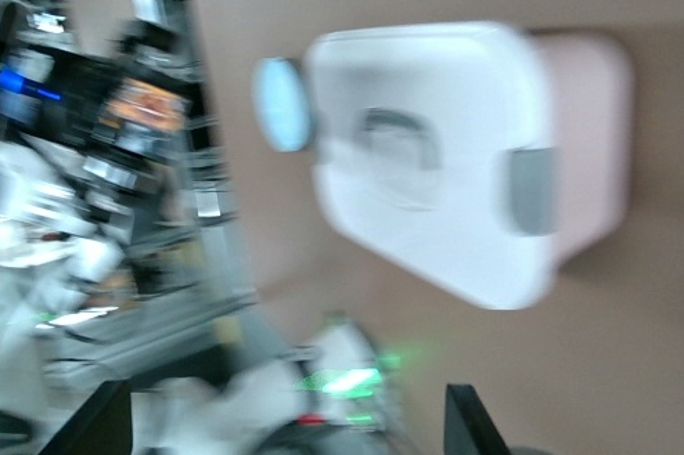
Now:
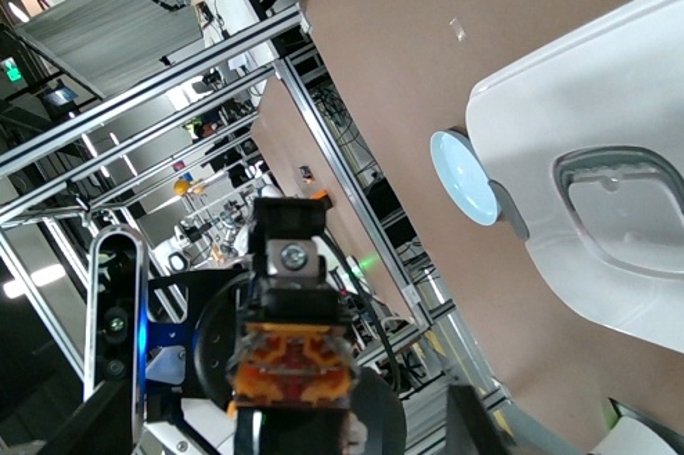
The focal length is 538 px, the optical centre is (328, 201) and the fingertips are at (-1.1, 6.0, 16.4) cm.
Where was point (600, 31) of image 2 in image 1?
[424, 33]
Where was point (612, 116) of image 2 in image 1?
[414, 92]
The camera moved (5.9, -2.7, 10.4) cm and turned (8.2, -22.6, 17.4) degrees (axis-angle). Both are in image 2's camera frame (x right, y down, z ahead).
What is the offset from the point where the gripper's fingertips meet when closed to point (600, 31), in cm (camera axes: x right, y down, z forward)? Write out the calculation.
Same point in image 1: (424, 33)
Lens distortion: small, but the parallax is too slight for a reliable depth
Depth: about 29.9 cm
Right of the camera: about 15.3 cm
Down from the camera: about -9.6 cm
Offset = (right, down, depth) - fingertips = (15.3, -9.6, 29.9) - (-1.1, 6.0, 16.4) = (16.4, -15.6, 13.5) cm
Would closing now pinch that exact spot? no
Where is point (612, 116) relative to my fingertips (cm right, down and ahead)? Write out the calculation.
Same point in image 1: (414, 92)
Lens distortion: small
Without the rotation = (414, 92) rotated by (-8.2, 22.6, -17.4) degrees = (619, 103)
Shift in y = 103 - 116 = -13 px
Pixels from centre = 103 - 201 = -98 px
Depth = (focal length * move down - pixels from centre * move ahead) / shift = (538 * (-2.7) - (-98) * 10.4) / (-13) = (-1452.6 - (-1019.2)) / (-13) = -433.4 / (-13) = 33.3 cm
Right of the camera = (x - centre x) * depth / focal length = (612 - 328) * 33.3 / 538 = 17.6 cm
Down from the camera = (y - centre y) * depth / focal length = (116 - 201) * 33.3 / 538 = -5.3 cm
Offset = (right, down, depth) - fingertips = (17.6, -5.3, 33.3) - (-1.1, 6.0, 16.4) = (18.7, -11.3, 16.9) cm
Would closing now pinch that exact spot? no
